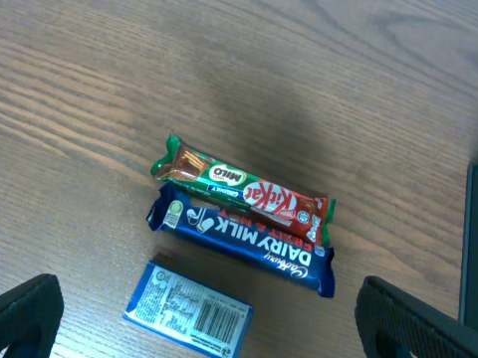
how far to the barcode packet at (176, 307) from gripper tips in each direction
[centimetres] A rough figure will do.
left by 2 centimetres / down by 9 centimetres / forward by 8 centimetres
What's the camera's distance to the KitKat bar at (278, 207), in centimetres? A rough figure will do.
24 centimetres
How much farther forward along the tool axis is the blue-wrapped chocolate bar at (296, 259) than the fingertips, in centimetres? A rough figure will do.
11 centimetres
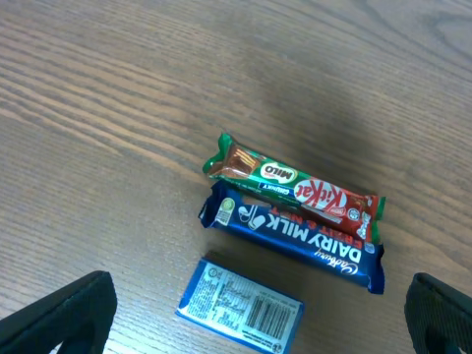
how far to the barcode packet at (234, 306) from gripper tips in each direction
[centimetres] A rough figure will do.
left by 1 centimetre / down by 9 centimetres / forward by 8 centimetres
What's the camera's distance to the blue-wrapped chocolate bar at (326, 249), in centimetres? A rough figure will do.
23 centimetres
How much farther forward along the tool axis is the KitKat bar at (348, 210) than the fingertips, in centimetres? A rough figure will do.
13 centimetres
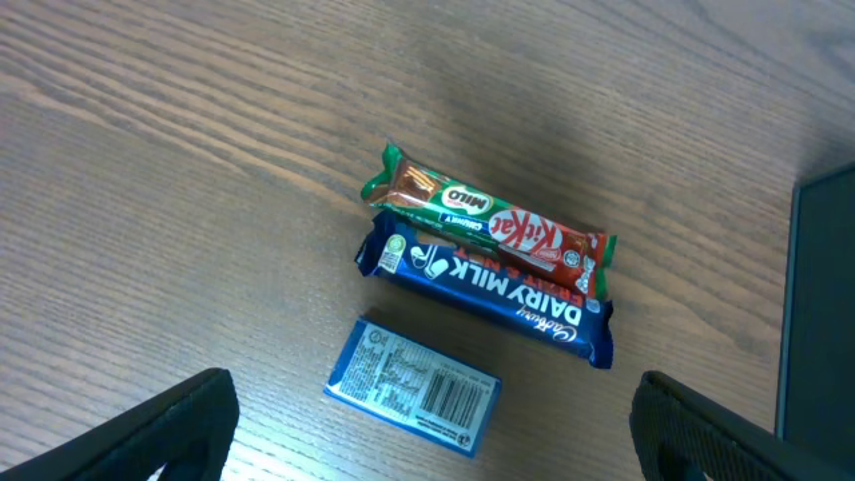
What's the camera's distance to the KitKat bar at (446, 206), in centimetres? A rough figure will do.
23 centimetres
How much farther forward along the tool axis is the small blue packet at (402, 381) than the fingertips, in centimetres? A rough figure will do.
8 centimetres
